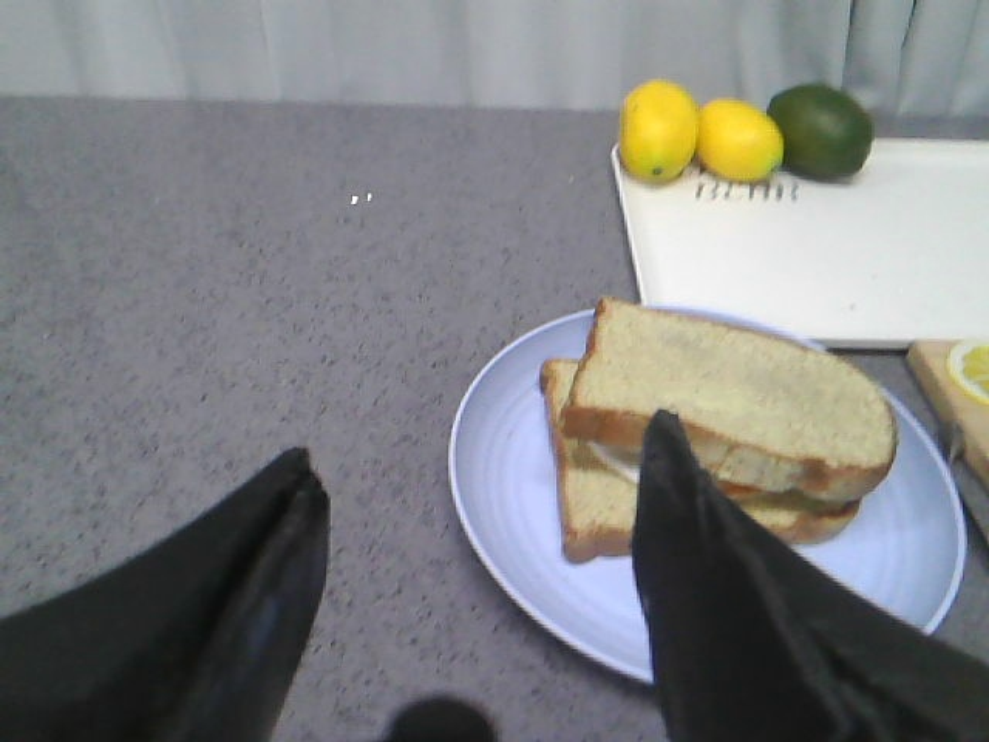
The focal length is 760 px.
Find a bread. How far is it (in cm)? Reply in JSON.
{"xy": [781, 416], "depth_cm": 33.6}
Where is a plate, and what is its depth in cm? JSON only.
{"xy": [898, 555], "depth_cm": 33.5}
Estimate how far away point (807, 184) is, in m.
0.601
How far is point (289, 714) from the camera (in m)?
0.291
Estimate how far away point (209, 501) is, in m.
0.365
